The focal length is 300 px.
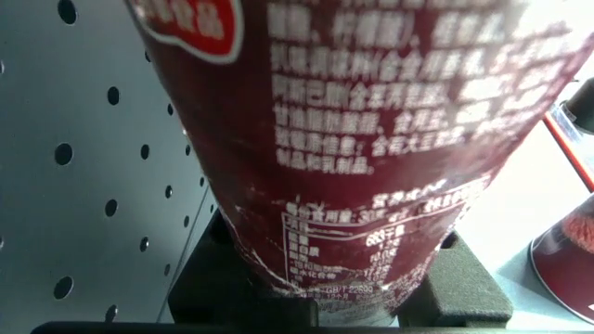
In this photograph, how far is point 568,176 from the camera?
265mm

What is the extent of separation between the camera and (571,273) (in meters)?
0.183

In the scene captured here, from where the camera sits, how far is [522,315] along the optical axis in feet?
0.619

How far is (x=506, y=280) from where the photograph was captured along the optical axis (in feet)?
0.664

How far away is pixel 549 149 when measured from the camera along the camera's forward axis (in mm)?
287

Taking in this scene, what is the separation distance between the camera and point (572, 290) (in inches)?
7.28

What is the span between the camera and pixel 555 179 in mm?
264

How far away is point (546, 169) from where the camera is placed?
27.1 cm
